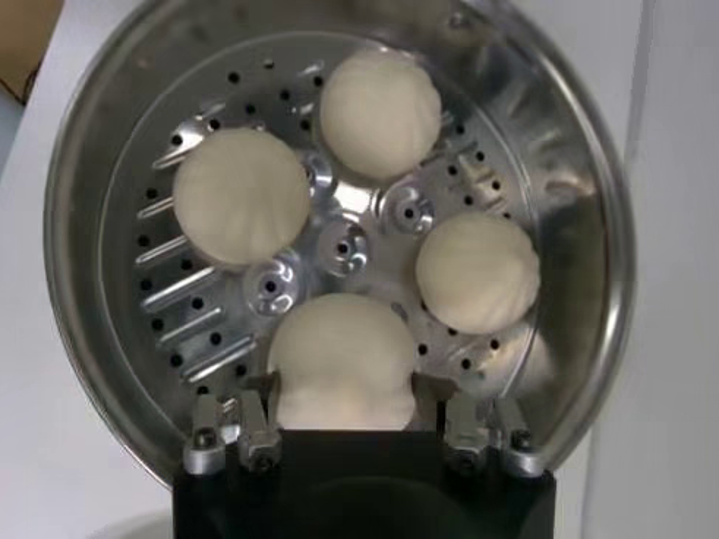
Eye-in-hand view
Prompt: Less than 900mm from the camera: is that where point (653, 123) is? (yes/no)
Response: yes

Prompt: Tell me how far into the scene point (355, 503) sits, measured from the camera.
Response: 127mm

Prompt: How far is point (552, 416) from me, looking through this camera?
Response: 250mm

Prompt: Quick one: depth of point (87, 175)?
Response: 223mm

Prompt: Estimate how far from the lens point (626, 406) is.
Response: 485mm

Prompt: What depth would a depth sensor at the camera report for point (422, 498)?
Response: 129mm

